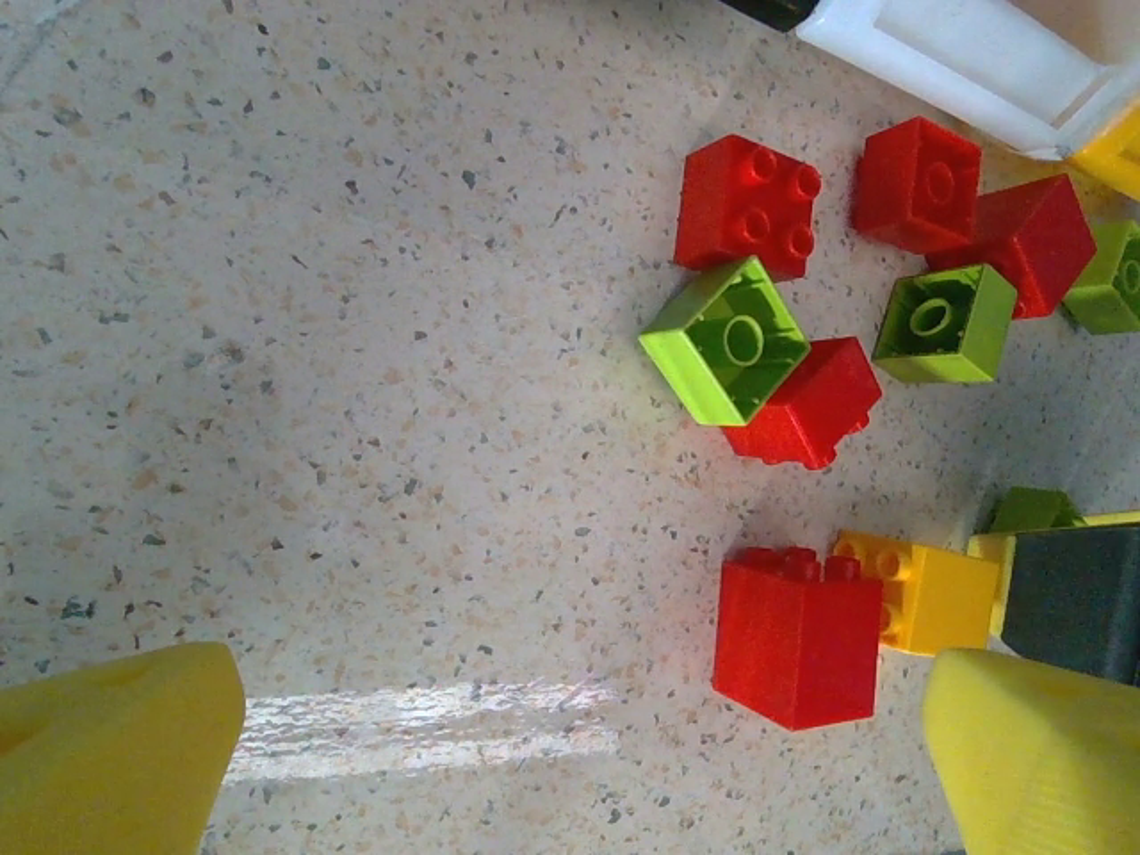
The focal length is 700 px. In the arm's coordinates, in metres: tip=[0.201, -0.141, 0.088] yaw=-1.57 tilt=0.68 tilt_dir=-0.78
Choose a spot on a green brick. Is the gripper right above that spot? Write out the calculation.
Green brick: at (1101, 301)
Going straight down, the gripper lands at: (413, 570)
Error right in the picture ≈ 0.264 m
Error up in the picture ≈ 0.082 m
Picture right, in the arm's axes = (cos(yaw), sin(yaw)) = (cos(-1.57), sin(-1.57)) = (0.001, -1.000)
Picture up, in the arm's axes = (-sin(yaw), cos(yaw)) = (1.000, 0.001)
Move = error right * picture right + error up * picture up = 0.264 * (0.001, -1.000) + 0.082 * (1.000, 0.001) = (0.082, -0.264) m
Goal = tip + move = (0.201, -0.141) + (0.082, -0.264) = (0.283, -0.405) m
Distance to move = sqrt(0.082^2 + (-0.264)^2) = 0.276 m
Lined up (within 0.02 m)? 0.276 >= 0.02, so no
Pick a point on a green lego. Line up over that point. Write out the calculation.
Green lego: at (725, 339)
Going straight down, the gripper lands at: (413, 570)
Error right in the picture ≈ 0.073 m
Error up in the picture ≈ 0.056 m
Picture right, in the arm's axes = (cos(yaw), sin(yaw)) = (cos(-1.57), sin(-1.57)) = (0.001, -1.000)
Picture up, in the arm's axes = (-sin(yaw), cos(yaw)) = (1.000, 0.001)
Move = error right * picture right + error up * picture up = 0.073 * (0.001, -1.000) + 0.056 * (1.000, 0.001) = (0.056, -0.073) m
Goal = tip + move = (0.201, -0.141) + (0.056, -0.073) = (0.257, -0.214) m
Distance to move = sqrt(0.056^2 + (-0.073)^2) = 0.092 m
Already lined up (within 0.02 m)? 0.092 >= 0.02, so no
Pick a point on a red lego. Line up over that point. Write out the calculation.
Red lego: at (750, 195)
Going straight down, the gripper lands at: (413, 570)
Error right in the picture ≈ 0.082 m
Error up in the picture ≈ 0.094 m
Picture right, in the arm's axes = (cos(yaw), sin(yaw)) = (cos(-1.57), sin(-1.57)) = (0.001, -1.000)
Picture up, in the arm's axes = (-sin(yaw), cos(yaw)) = (1.000, 0.001)
Move = error right * picture right + error up * picture up = 0.082 * (0.001, -1.000) + 0.094 * (1.000, 0.001) = (0.094, -0.082) m
Goal = tip + move = (0.201, -0.141) + (0.094, -0.082) = (0.295, -0.223) m
Distance to move = sqrt(0.094^2 + (-0.082)^2) = 0.125 m
Already lined up (within 0.02 m)? 0.125 >= 0.02, so no
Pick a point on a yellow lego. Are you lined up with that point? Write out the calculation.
Yellow lego: at (939, 592)
Going straight down, the gripper lands at: (413, 570)
Error right in the picture ≈ 0.148 m
Error up in the picture ≈ -0.015 m
Picture right, in the arm's axes = (cos(yaw), sin(yaw)) = (cos(-1.57), sin(-1.57)) = (0.001, -1.000)
Picture up, in the arm's axes = (-sin(yaw), cos(yaw)) = (1.000, 0.001)
Move = error right * picture right + error up * picture up = 0.148 * (0.001, -1.000) + (-0.015) * (1.000, 0.001) = (-0.015, -0.148) m
Goal = tip + move = (0.201, -0.141) + (-0.015, -0.148) = (0.186, -0.289) m
Distance to move = sqrt((-0.015)^2 + (-0.148)^2) = 0.149 m
Lined up (within 0.02 m)? 0.149 >= 0.02, so no
